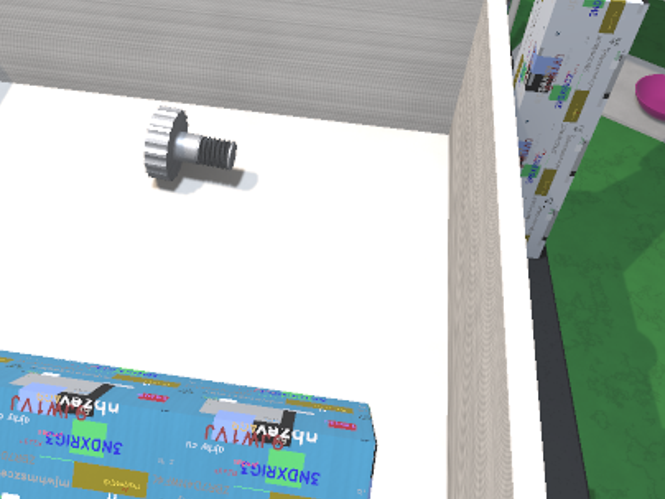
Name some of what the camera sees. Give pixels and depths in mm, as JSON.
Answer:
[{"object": "bolt", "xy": [181, 145], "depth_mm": 521}, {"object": "box", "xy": [568, 74], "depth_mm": 424}]

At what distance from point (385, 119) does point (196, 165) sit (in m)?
0.143

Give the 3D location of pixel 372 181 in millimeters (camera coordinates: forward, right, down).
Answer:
(558, 27, -46)

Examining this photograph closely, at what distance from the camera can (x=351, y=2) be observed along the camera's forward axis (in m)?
0.526

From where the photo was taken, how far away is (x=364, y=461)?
0.235 m

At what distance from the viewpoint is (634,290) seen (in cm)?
160.6

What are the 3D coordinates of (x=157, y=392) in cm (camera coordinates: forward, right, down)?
(25.5, -5.7, 4.6)

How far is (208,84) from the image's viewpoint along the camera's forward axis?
22.97 inches

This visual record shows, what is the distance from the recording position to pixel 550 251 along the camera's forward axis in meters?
1.657

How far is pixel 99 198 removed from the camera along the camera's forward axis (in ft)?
1.722

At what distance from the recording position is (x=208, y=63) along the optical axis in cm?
57.0

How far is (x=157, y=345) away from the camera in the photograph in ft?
1.482
